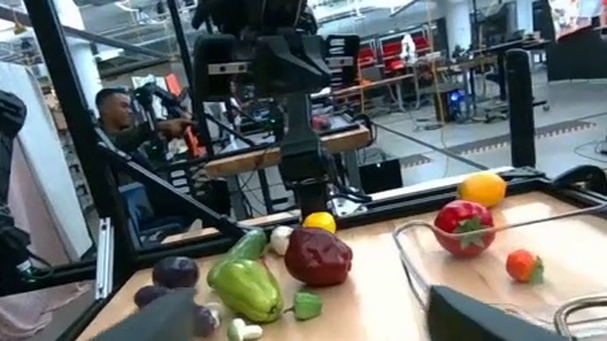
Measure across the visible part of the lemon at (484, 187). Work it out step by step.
Real span ~ 6.5 cm
Edges: (463, 181), (505, 194)
Span in the image = sqrt((505 - 463)**2 + (194 - 181)**2) = 44 px
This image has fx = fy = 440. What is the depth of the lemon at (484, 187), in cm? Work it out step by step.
Distance = focal length * real span / span in the image = 440 * 6.5 / 44 = 65.0 cm
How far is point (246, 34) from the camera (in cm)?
45.6
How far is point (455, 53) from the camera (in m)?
4.590
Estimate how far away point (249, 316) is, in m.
0.513
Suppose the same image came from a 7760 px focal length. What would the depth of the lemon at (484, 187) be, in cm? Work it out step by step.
Distance = focal length * real span / span in the image = 7760 * 6.5 / 44 = 1146.4 cm
